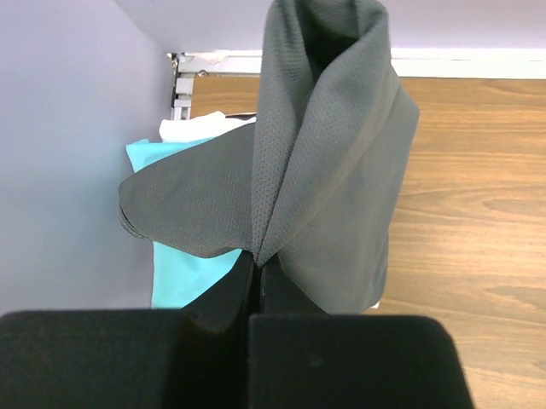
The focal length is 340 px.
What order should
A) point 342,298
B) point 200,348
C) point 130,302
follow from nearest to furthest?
point 200,348, point 342,298, point 130,302

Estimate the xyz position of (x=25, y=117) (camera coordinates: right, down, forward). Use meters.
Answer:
(-0.192, -0.070, 0.254)

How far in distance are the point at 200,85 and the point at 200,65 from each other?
0.032 metres

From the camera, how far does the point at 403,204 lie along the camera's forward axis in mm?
376

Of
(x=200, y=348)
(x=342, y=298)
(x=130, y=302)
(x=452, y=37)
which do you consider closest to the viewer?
(x=200, y=348)

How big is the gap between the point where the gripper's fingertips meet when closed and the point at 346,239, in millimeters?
47

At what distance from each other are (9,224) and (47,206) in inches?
1.40

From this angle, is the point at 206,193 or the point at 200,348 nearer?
the point at 200,348

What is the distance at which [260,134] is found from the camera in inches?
4.57

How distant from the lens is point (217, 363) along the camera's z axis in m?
0.051

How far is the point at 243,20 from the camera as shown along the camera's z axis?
35.1 cm

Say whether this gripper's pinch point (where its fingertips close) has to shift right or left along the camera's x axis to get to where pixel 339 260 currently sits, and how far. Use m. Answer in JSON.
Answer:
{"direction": "right", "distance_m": 0.039}

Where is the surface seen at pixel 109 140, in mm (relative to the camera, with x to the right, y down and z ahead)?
(-175, -73, 351)

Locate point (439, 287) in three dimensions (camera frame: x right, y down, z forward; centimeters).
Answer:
(18.2, 8.7, 36.7)

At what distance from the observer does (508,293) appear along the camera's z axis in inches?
13.98

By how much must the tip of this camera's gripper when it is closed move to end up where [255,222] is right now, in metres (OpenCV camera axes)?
(-0.001, -0.014, -0.031)

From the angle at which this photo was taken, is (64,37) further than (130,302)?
No

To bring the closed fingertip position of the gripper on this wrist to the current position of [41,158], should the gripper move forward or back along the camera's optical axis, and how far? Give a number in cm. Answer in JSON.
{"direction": "forward", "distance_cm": 12.1}

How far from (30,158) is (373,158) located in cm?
26.1

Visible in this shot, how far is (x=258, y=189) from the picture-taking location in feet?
0.385

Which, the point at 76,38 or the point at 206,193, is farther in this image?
the point at 76,38

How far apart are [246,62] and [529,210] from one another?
367 millimetres

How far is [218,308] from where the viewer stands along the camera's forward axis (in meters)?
0.077

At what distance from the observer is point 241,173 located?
0.149 meters

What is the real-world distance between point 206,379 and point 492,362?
16.32 inches

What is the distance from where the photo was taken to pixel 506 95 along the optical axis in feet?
1.192

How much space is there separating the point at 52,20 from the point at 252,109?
8.32 inches
